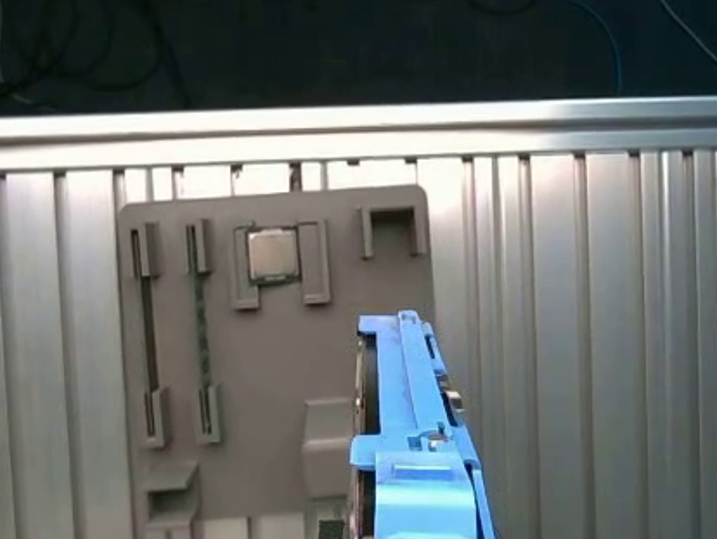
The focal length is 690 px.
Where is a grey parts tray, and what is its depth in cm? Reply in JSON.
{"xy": [245, 292], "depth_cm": 45.4}
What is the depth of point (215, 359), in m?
0.46
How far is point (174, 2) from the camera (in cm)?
127.7
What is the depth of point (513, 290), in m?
0.48
